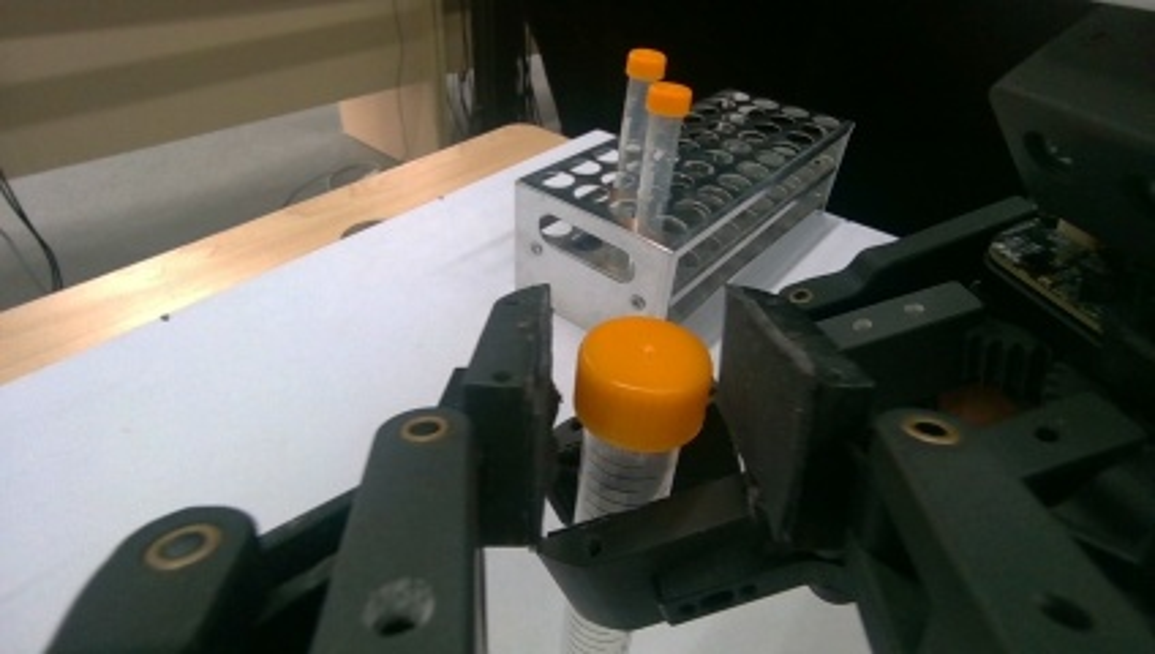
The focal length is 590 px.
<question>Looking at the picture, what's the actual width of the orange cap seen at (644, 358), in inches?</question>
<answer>0.8 inches</answer>
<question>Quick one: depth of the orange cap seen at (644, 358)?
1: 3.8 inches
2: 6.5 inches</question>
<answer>1: 3.8 inches</answer>
